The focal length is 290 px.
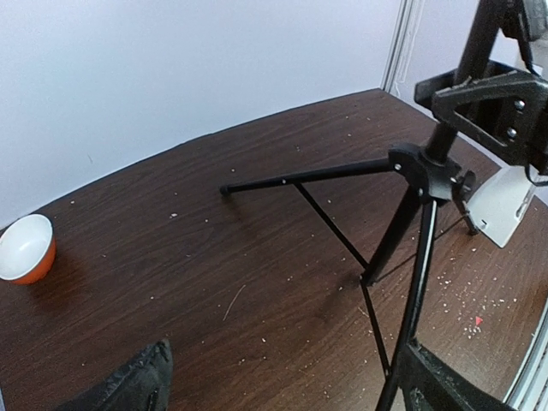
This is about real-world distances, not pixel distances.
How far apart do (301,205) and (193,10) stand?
394 mm

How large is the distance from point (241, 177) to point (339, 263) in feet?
0.74

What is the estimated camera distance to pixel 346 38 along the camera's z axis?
25.33 inches

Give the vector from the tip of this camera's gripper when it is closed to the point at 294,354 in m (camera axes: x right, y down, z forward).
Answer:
(0.013, 0.109, 0.210)

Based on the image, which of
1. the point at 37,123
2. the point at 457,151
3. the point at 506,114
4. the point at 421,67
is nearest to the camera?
the point at 506,114

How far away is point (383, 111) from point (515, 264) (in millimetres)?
512

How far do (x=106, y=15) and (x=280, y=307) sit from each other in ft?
1.66

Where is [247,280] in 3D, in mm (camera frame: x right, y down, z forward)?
(-45, 86, 366)

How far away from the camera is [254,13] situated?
1.543 feet

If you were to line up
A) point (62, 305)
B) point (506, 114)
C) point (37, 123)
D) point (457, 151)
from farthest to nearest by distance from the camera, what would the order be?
point (457, 151) > point (37, 123) > point (62, 305) > point (506, 114)

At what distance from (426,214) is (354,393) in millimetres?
215

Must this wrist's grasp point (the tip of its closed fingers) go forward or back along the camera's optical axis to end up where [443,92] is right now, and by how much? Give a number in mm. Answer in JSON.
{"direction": "forward", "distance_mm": 64}

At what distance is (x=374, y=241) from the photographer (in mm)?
423

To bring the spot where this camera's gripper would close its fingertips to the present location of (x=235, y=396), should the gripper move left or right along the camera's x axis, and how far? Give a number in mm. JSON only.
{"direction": "left", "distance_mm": 51}

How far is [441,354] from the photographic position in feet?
0.99

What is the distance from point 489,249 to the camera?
0.42 metres

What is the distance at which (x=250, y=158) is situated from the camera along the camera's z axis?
53.5 cm

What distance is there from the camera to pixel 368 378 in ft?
0.94

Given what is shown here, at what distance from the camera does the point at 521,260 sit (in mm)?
410

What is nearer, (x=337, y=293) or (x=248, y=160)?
(x=337, y=293)

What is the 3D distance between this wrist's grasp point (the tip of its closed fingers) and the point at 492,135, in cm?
19.6

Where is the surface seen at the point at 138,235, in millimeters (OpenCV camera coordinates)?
(-218, 32, 400)

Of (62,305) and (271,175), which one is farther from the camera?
(271,175)

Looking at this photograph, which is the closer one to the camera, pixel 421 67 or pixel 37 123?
pixel 37 123

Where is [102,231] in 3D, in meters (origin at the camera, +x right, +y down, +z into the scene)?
(-0.286, 0.028, 0.397)

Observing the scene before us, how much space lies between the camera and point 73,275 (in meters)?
0.34

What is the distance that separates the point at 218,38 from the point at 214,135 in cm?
20.3
